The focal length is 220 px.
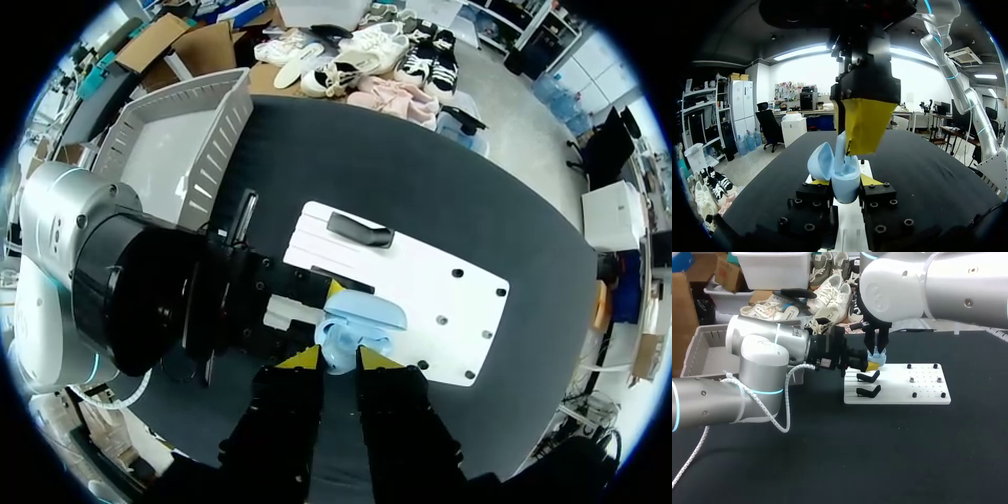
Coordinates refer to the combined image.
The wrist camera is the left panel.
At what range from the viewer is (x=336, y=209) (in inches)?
9.99

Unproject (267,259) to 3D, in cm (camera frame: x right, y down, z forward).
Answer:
(-4.2, -0.3, 12.3)

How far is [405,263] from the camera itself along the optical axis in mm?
248

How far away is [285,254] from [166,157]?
298mm

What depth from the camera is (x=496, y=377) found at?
0.248m

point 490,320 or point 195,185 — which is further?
point 490,320

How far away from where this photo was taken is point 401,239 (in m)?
0.250

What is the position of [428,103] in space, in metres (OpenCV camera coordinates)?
(0.228, -0.419, 0.435)

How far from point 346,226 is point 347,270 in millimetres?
51

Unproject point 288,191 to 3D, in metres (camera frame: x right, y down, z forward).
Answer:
(-0.066, -0.090, 0.262)

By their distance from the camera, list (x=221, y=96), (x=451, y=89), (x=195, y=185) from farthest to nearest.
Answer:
(x=451, y=89) > (x=221, y=96) > (x=195, y=185)

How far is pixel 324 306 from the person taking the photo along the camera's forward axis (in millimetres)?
128

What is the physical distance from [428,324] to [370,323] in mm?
166

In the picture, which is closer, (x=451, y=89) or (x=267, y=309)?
(x=267, y=309)

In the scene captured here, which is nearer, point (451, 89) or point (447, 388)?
point (447, 388)

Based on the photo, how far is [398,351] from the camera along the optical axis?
0.243m

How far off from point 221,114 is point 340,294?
246 mm

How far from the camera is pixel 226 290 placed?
116 mm

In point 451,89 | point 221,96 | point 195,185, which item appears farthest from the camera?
point 451,89

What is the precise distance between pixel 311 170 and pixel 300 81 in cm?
54.2

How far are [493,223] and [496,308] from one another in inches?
4.69

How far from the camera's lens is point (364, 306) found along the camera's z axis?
0.114m

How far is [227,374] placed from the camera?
0.815 feet
